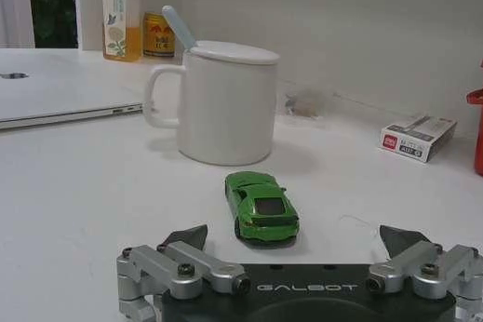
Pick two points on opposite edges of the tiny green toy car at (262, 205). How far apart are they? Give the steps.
True size: about 3.5 cm
Endpoints: (233, 213), (287, 200)
Size in pixels = sqrt((287 - 233)^2 + (213 - 200)^2) = 56 px
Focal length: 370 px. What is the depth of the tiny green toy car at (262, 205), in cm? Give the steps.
Distance = focal length * true size / size in pixels = 370 * 3.5 / 56 = 23.1 cm
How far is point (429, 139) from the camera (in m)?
0.403
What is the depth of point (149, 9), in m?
0.819
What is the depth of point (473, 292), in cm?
16.0
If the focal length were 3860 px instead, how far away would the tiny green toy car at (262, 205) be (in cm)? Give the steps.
Distance = focal length * true size / size in pixels = 3860 * 3.5 / 56 = 241.2 cm
